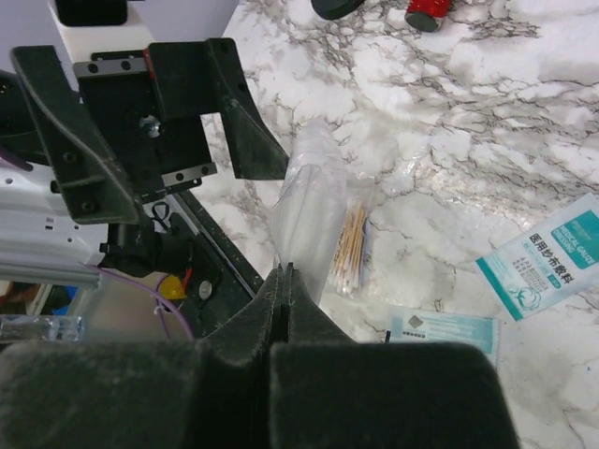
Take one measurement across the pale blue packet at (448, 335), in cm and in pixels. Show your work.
Real size ≈ 9.8 cm
Endpoints: (388, 328), (497, 342)
Apparent size = sqrt((497 - 388)^2 + (342 - 328)^2) = 110 px
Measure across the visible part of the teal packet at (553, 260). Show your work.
Real size ≈ 5.8 cm
Endpoints: (533, 227), (573, 294)
Apparent size = sqrt((573 - 533)^2 + (294 - 227)^2) = 78 px
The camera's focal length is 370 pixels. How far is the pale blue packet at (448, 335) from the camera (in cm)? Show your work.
Distance = focal length * real size / apparent size = 370 * 9.8 / 110 = 33.0 cm
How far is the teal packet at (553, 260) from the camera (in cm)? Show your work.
Distance = focal length * real size / apparent size = 370 * 5.8 / 78 = 27.5 cm
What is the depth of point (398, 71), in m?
0.422
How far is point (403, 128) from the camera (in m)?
0.402
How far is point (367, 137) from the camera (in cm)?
43.2
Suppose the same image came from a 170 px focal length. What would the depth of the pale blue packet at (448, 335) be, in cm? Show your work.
Distance = focal length * real size / apparent size = 170 * 9.8 / 110 = 15.1 cm
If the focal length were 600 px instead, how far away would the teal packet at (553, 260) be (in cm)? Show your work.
Distance = focal length * real size / apparent size = 600 * 5.8 / 78 = 44.6 cm
